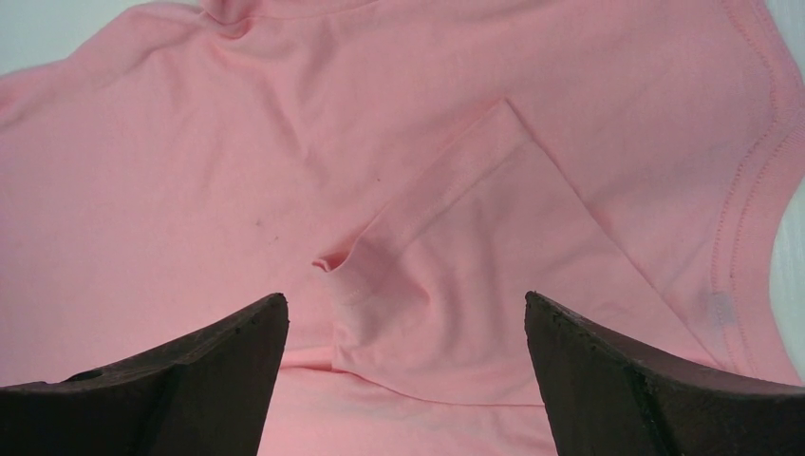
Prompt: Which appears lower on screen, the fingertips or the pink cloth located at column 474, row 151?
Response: The fingertips are lower in the picture.

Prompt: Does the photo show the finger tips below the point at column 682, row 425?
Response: No.

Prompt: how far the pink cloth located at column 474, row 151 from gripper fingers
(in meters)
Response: The distance from the fingertips to the pink cloth located at column 474, row 151 is 0.092 meters.

